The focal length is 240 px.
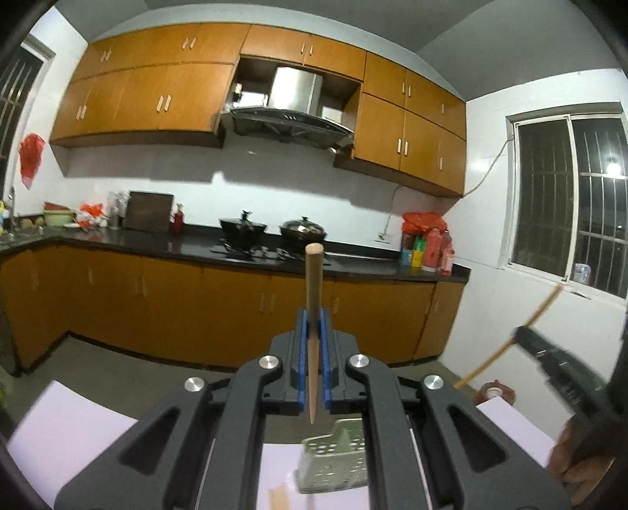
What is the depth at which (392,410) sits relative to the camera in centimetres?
4.0

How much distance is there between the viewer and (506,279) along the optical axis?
134.8 cm

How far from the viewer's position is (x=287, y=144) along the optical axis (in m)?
1.76

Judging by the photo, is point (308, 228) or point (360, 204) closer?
point (308, 228)

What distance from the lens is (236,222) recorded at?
1.40 m

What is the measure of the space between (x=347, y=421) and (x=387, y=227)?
1968 millimetres

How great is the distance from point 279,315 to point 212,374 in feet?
2.05

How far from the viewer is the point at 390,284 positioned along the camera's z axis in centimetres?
153.2

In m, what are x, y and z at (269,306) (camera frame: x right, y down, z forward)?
(-0.253, 0.293, 1.360)

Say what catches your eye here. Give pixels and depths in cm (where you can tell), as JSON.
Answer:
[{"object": "dark counter", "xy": [196, 247], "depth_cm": 136.8}, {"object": "pale green perforated utensil holder", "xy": [334, 464]}, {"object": "loose wooden stick", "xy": [280, 497]}, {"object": "wooden chopstick", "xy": [314, 282]}]

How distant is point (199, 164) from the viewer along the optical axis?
1.62m

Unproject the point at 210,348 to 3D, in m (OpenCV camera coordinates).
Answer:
(-0.639, 0.574, 1.319)

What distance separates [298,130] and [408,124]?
0.86 m

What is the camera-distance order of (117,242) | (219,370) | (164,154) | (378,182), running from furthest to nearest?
(378,182), (164,154), (219,370), (117,242)

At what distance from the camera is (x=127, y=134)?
1.15 meters

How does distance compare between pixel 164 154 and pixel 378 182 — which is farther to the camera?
pixel 378 182

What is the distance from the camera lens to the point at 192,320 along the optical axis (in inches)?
49.60

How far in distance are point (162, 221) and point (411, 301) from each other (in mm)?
1952
